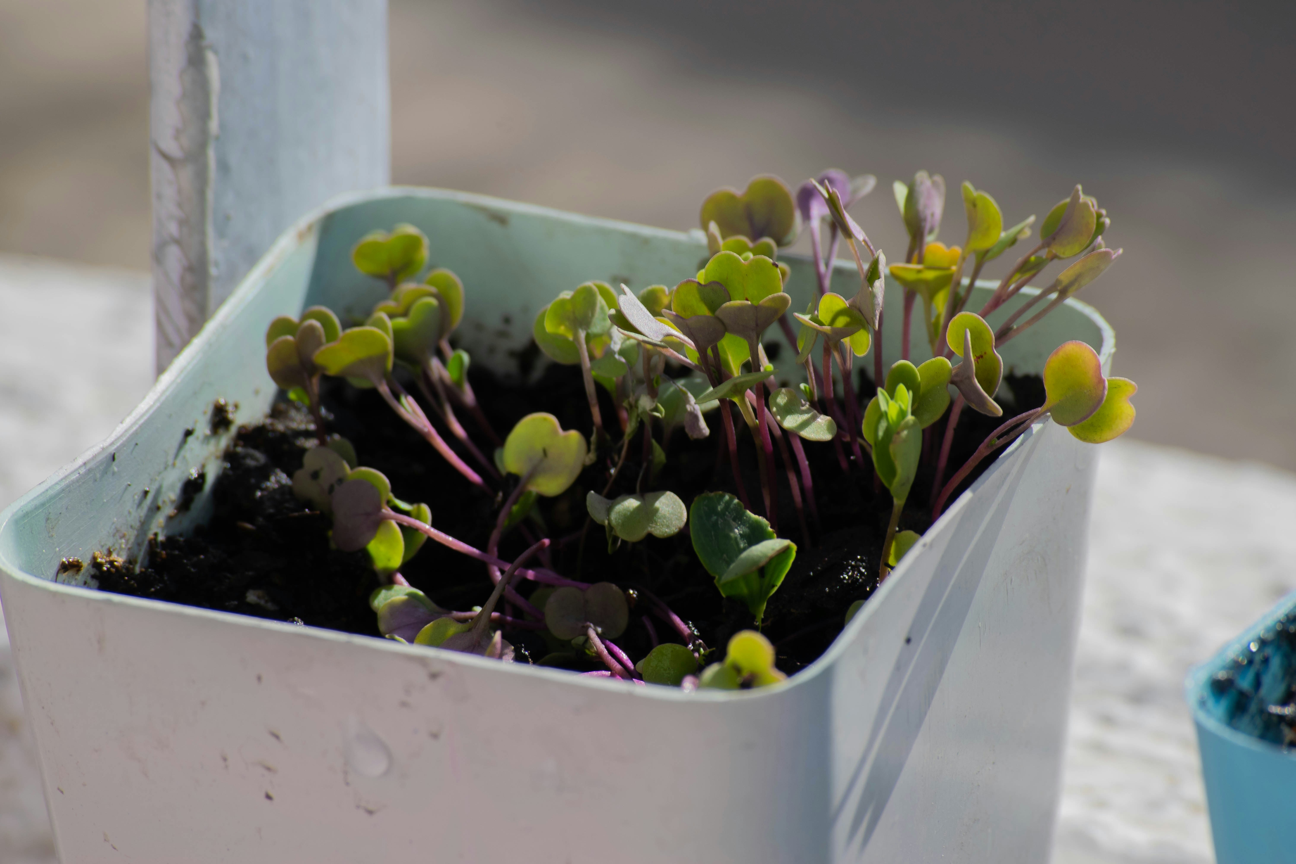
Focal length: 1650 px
how far is it the heart-shaped leaf at column 731, row 543 to the thin green stem at column 889, row 540 roughly 17 mm
